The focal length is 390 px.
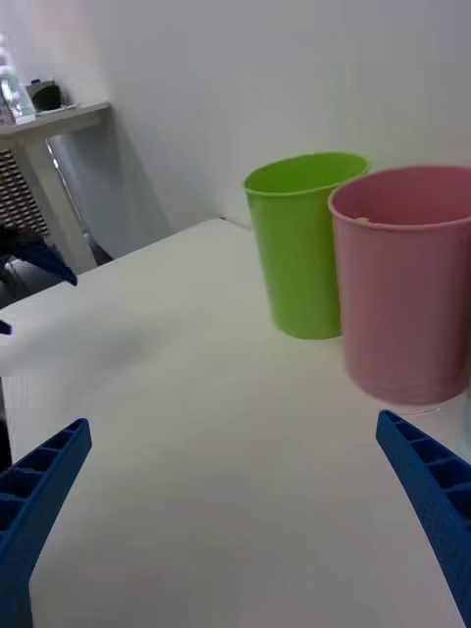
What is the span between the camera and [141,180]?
4.748 feet

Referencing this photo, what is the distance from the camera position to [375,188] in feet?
1.437

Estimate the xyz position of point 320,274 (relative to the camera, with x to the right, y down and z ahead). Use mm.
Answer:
(113, -55, 493)

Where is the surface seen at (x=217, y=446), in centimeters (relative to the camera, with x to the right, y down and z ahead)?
(-1.6, 14.9, 44.2)

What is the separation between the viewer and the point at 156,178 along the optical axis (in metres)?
1.315

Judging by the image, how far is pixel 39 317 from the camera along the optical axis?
31.06 inches

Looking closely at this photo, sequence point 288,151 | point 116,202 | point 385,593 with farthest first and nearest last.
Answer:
point 116,202 → point 288,151 → point 385,593

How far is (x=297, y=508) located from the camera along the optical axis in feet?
1.198

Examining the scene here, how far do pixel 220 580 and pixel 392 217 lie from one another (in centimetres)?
41.6

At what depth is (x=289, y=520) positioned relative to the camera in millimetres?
358

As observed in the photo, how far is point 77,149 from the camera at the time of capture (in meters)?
2.060

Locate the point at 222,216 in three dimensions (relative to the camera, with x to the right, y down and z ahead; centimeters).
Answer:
(-2.5, -27.3, 104.6)

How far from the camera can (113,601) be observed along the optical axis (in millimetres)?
330

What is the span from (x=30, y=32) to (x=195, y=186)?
148.3cm

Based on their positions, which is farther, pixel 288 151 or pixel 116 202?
pixel 116 202

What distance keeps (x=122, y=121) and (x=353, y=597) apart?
1482 millimetres

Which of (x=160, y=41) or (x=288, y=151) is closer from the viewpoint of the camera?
(x=288, y=151)

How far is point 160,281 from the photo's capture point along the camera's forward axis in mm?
814

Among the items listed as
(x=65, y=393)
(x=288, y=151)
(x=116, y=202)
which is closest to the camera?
(x=65, y=393)

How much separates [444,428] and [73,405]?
0.474 m

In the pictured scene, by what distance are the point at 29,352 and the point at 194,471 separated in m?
0.428

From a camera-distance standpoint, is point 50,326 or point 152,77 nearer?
point 50,326

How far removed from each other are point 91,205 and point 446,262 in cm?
239.9
